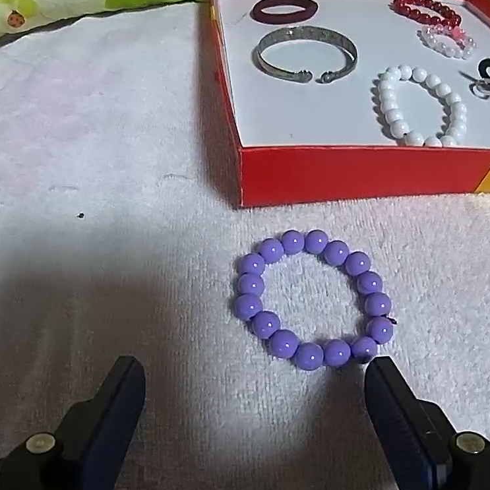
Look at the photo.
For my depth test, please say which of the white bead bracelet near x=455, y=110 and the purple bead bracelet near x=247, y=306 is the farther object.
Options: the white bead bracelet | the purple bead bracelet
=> the white bead bracelet
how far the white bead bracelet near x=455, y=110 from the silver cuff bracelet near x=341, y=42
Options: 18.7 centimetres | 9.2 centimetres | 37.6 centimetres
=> 9.2 centimetres
